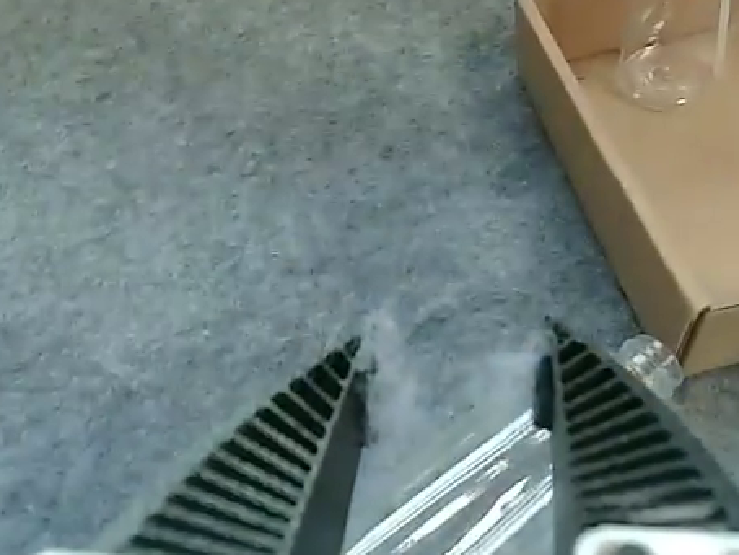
- Of the point at [295, 430] and the point at [666, 362], is the latter farther from the camera?
- yep
- Which is further off, the point at [642, 114] or the point at [171, 82]?
- the point at [171, 82]
- Quick one: how much further out is the point at [202, 194] than the point at [404, 324], in millimetres?
- 45 mm
- distance camera the point at [624, 524]
Answer in millimetres.
- 86 mm
- In three-dimensional space, how far apart are the point at [404, 324] and the point at [666, 362], in millimetres?
- 84 mm
